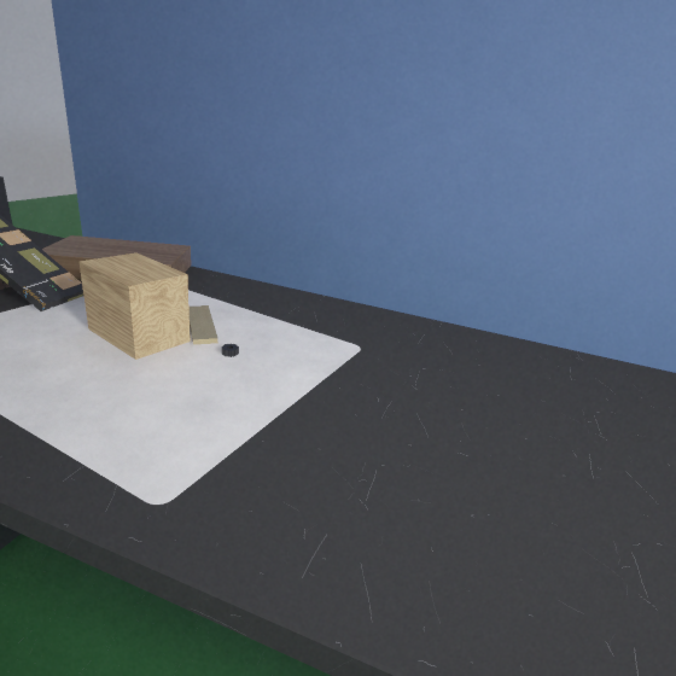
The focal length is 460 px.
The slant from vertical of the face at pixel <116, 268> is 90 deg.
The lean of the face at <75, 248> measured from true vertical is 90 deg.
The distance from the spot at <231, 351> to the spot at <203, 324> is 95 mm.
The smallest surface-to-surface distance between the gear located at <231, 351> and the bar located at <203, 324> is 22 mm.
